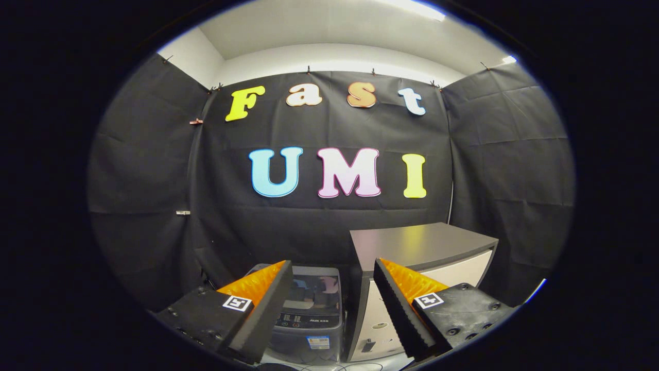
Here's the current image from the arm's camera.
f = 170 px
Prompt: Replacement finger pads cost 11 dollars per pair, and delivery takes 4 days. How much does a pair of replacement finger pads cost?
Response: A pair of replacement finger pads costs 11 dollars.

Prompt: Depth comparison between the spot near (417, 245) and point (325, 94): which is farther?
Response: point (325, 94)

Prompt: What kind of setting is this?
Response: An indoor space hung with black cloth.

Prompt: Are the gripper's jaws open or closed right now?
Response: They are open.

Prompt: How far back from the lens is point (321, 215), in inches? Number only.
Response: 36.5

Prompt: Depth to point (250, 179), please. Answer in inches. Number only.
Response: 35.7

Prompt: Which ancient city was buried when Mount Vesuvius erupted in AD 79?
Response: Pompeii was buried by the eruption of Mount Vesuvius in AD 79.

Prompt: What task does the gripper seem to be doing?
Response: No clear task yet; it isn't holding anything.

